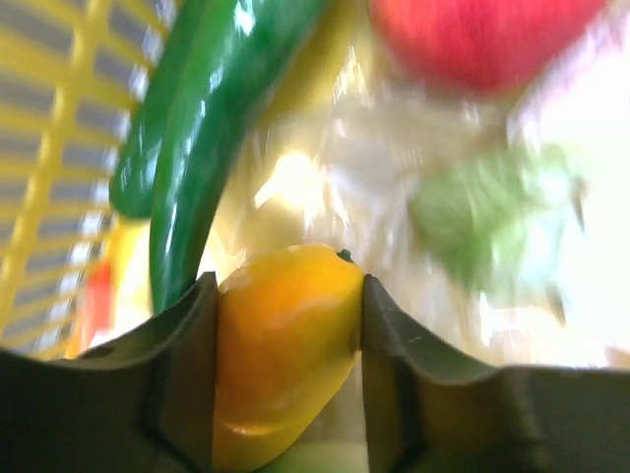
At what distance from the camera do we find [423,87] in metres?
0.154

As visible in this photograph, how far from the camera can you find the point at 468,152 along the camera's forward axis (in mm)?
146

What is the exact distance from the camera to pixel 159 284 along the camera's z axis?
0.410 feet

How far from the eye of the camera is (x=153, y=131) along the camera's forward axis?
138mm

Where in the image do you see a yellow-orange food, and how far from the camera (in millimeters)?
(281, 336), 116 millimeters

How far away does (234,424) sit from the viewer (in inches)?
4.76

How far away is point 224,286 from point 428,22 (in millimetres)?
105

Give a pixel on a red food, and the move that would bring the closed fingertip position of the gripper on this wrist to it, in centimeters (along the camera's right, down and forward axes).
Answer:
(482, 33), offset (5.6, -7.9, -3.6)

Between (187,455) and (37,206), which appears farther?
(37,206)

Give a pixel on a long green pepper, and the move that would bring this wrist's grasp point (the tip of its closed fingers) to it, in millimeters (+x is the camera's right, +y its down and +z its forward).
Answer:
(198, 129), offset (-30, -51, -31)

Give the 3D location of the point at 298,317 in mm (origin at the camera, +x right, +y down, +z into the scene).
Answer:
(-5, 24, 117)

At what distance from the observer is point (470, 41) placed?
0.116 metres

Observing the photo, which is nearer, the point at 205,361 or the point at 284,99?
the point at 205,361

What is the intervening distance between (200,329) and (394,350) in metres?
0.050

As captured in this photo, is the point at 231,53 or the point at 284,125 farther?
the point at 284,125

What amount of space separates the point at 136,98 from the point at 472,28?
0.119 m

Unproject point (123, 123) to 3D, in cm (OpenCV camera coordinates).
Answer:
(-7.2, -4.4, 14.5)

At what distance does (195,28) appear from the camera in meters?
0.131

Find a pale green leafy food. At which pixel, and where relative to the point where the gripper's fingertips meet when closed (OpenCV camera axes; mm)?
(482, 202), offset (64, -30, -17)

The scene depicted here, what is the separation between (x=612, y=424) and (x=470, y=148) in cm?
13.1

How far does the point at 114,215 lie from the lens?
0.165 metres
